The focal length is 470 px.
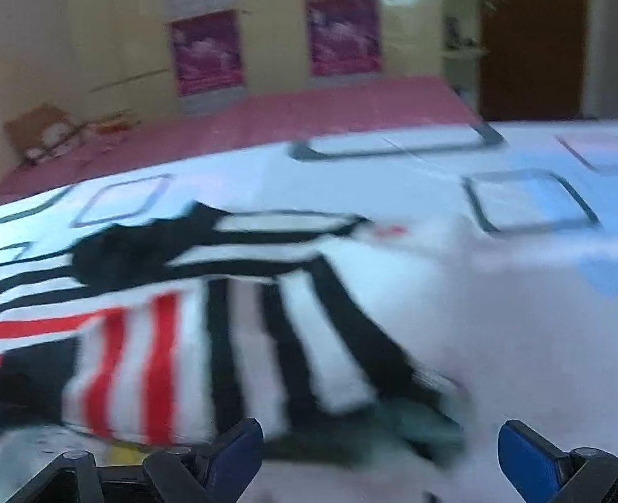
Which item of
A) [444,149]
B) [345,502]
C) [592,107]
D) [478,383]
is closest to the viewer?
[345,502]

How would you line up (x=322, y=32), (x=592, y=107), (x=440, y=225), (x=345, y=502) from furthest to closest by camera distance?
(x=592, y=107) → (x=322, y=32) → (x=440, y=225) → (x=345, y=502)

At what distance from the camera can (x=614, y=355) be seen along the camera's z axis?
0.20 meters

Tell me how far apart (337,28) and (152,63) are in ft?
3.35

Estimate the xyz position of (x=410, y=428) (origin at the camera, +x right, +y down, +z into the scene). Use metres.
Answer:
(0.043, 0.075, 0.186)

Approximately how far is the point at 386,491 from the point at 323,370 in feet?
0.23

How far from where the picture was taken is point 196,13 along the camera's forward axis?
7.351 feet

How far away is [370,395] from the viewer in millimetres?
201

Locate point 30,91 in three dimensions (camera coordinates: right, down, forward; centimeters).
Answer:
(-136.3, -80.5, 186.3)

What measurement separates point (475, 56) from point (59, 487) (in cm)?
299.6

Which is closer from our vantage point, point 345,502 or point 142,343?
point 345,502

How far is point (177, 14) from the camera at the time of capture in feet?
7.33

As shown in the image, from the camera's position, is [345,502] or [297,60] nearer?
[345,502]

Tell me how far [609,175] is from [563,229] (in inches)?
5.65

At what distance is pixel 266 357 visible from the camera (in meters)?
0.24

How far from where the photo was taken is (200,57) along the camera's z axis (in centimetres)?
236.4

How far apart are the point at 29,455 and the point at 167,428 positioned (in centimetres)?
8.9

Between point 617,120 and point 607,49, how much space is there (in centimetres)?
52.0

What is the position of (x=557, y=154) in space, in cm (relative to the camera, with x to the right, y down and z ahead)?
(26.5, -11.4, 45.0)

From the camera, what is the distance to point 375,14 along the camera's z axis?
2258mm

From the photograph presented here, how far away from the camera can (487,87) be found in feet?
9.21

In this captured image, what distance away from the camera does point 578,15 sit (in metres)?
2.50
